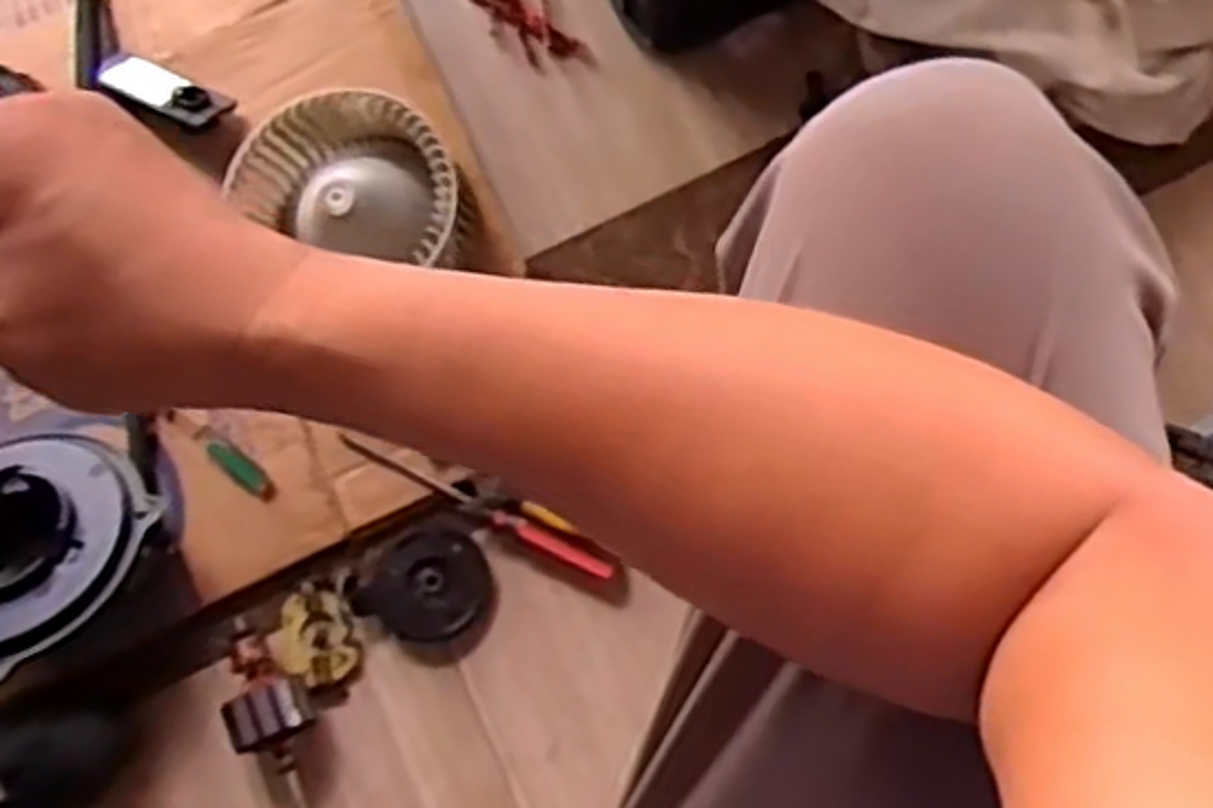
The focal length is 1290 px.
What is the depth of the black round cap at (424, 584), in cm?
78.7
